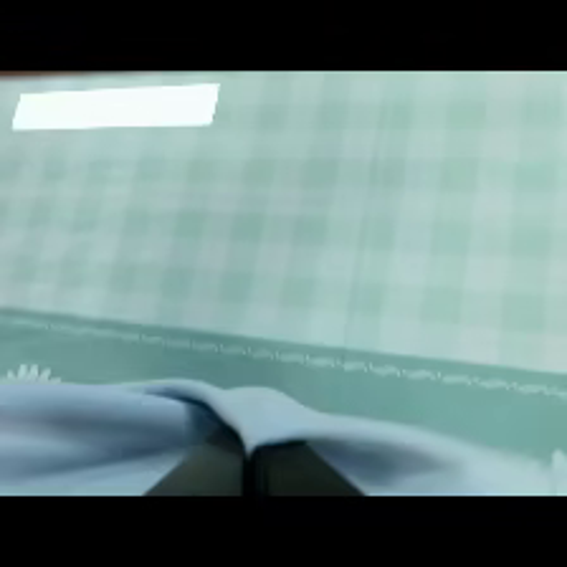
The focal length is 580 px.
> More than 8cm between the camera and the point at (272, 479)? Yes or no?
Yes
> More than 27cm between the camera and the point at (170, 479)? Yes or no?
No
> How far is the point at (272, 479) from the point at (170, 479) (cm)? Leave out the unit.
2.7
